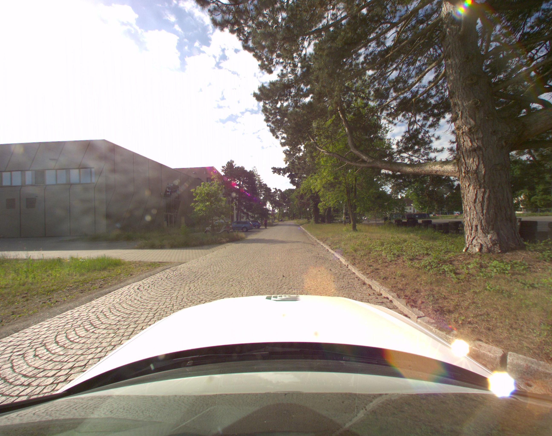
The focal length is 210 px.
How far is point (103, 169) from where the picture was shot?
21565 mm

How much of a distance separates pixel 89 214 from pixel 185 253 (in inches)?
748

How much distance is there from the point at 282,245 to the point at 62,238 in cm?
2149

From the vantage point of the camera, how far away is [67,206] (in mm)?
21635

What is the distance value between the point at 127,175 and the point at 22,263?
20.3 meters

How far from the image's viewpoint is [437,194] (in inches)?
446

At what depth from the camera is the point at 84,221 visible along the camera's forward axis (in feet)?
70.6

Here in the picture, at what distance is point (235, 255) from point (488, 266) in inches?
305

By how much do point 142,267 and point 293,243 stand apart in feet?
25.5

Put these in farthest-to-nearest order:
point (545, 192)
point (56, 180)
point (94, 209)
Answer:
point (545, 192)
point (56, 180)
point (94, 209)

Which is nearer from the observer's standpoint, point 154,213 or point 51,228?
point 51,228

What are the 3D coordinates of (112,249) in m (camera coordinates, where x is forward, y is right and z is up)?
(11.73, -9.53, -1.84)

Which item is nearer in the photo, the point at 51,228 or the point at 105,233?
the point at 105,233

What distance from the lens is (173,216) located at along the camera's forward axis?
111 feet

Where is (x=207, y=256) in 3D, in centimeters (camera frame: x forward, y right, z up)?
(903, -317, -169)

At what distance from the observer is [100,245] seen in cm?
1368

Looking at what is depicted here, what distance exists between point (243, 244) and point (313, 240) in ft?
16.3

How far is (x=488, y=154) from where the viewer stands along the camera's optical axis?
4897 mm

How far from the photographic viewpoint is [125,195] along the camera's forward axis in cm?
2409

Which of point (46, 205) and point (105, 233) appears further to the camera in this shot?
point (46, 205)

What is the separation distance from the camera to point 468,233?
5.27 meters

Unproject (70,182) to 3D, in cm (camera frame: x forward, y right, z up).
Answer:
(2186, -2217, 352)

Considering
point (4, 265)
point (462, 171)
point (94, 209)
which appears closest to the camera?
point (462, 171)
